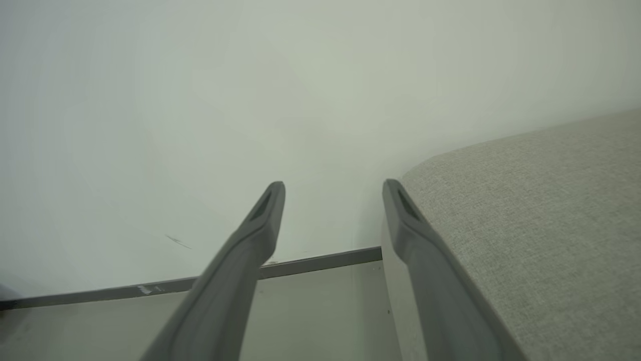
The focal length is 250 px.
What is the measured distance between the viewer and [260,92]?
1.200 feet

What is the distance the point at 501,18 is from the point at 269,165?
387mm

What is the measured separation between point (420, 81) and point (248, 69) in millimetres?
243

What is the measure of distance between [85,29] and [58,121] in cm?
17.9

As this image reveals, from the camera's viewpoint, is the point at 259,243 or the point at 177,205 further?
the point at 177,205

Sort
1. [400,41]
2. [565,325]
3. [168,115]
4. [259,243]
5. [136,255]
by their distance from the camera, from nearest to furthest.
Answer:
[259,243] → [565,325] → [400,41] → [168,115] → [136,255]

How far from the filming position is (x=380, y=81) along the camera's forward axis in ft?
1.152

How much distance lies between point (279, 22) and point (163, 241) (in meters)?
0.522

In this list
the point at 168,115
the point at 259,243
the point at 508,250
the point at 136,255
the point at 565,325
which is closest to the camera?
the point at 259,243

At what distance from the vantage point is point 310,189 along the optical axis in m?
0.466

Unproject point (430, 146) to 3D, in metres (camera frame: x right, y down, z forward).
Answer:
(0.180, -0.051, 0.408)

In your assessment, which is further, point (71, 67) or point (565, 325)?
point (71, 67)

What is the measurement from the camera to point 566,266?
0.144 meters

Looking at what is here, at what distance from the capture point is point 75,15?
30.9cm

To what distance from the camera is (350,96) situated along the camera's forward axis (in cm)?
36.4

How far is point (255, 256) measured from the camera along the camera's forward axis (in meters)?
0.078

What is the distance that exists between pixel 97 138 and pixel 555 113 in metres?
0.746

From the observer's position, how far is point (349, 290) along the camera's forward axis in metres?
0.544

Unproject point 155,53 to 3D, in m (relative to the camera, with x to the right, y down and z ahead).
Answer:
(-0.230, -0.172, 0.337)

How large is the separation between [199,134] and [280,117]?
14.0cm

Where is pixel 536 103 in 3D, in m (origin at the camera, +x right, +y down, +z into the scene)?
(0.320, -0.111, 0.359)

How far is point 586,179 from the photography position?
18.3 cm

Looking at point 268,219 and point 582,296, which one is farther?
point 582,296
